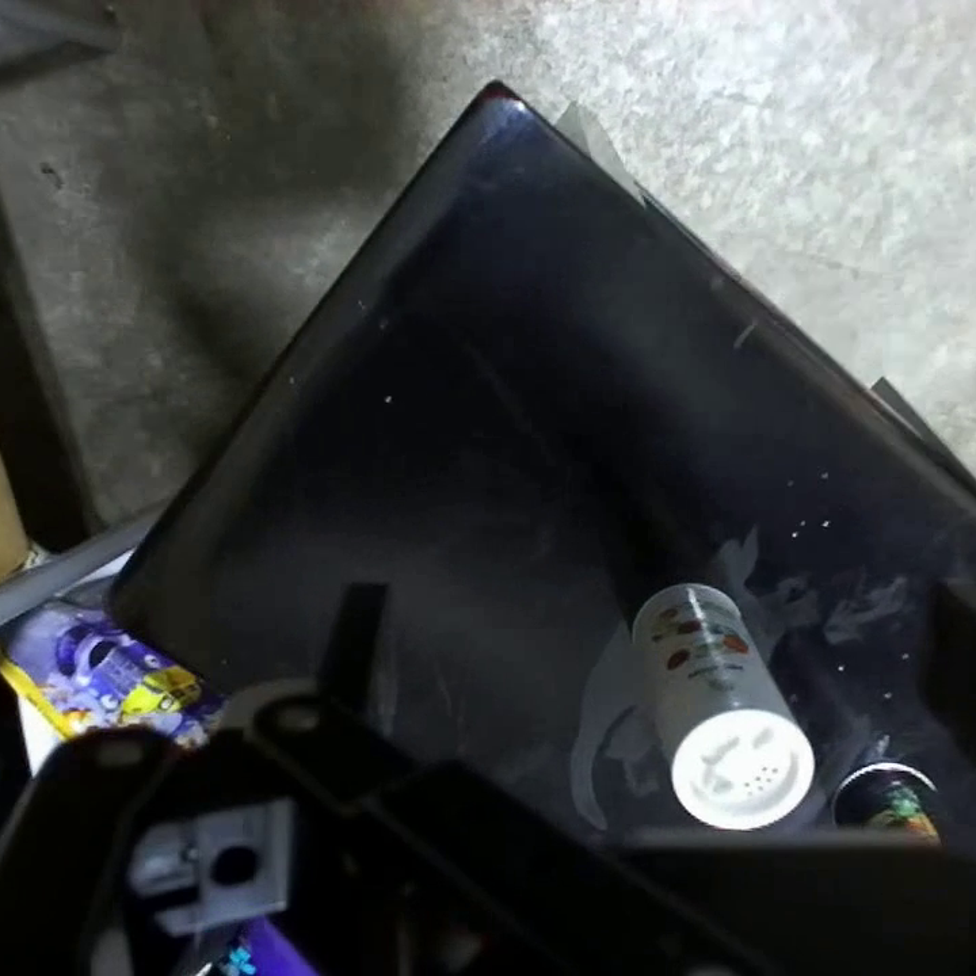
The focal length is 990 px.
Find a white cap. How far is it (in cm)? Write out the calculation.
Position in the image: (744, 754)
Opposite edges: (671, 769), (814, 769)
Span in the image = 814 - 671 = 143 px
Real span ≈ 4.1 cm
Distance = focal length · real span / span in the image = 990 · 4.1 / 143 = 28.4 cm
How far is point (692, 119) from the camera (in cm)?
94.7
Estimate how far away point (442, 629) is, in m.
0.376
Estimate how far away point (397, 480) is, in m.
0.355
